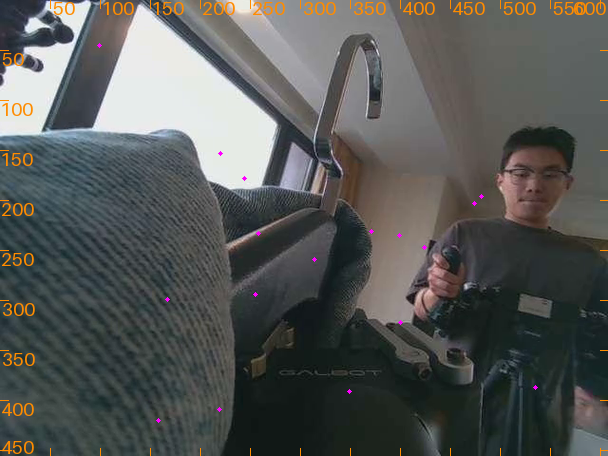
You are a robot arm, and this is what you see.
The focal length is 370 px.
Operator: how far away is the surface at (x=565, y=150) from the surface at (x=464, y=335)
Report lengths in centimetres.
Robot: approx 59.4 centimeters
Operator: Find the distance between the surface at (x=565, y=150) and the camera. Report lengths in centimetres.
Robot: About 103.6 centimeters.
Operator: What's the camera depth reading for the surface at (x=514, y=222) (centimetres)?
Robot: 115.1 centimeters, roughly.
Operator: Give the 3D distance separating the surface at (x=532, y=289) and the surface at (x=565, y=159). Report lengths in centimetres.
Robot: roughly 37.8 centimeters
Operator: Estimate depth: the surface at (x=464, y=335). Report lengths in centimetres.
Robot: Looks like 106.6 centimeters.
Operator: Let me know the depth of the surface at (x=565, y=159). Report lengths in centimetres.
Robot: Somewhere near 103.8 centimeters.
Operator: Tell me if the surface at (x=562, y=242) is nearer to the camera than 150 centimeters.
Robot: yes
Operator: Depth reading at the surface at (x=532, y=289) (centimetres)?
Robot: I'd estimate 102.2 centimeters.
